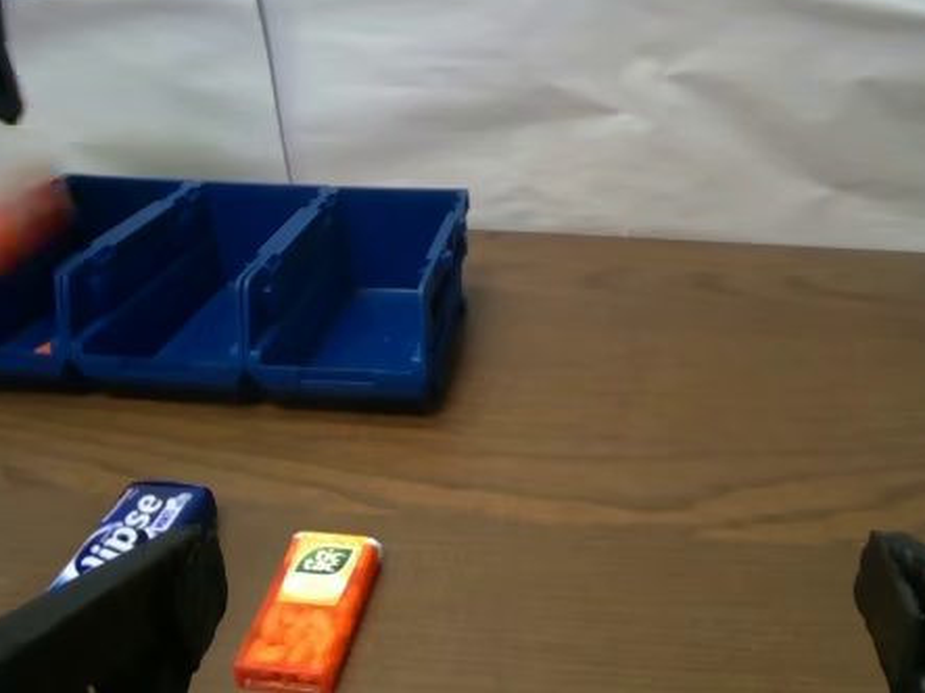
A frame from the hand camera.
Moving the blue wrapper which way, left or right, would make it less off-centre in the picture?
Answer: right
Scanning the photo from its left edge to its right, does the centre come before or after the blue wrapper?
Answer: after
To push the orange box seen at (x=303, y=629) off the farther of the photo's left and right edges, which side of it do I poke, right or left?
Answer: left
